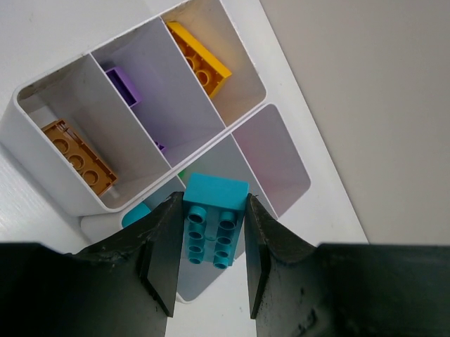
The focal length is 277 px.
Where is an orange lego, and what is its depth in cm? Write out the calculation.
Location: (79, 156)
Edges: (50, 123), (108, 188)
Size in the image = √((108 - 50)² + (188 - 123)²) = 87 px
Real size ≈ 6.4 cm
Depth = focal length · real size / size in the image = 277 · 6.4 / 87 = 20.4 cm
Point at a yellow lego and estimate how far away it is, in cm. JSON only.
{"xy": [200, 59], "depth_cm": 22.7}
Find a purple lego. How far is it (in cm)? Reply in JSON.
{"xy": [123, 84], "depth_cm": 21.4}
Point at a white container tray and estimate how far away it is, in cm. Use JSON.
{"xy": [42, 158], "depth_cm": 18.2}
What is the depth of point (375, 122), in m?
0.583
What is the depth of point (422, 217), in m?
0.648
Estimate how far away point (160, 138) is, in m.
0.273
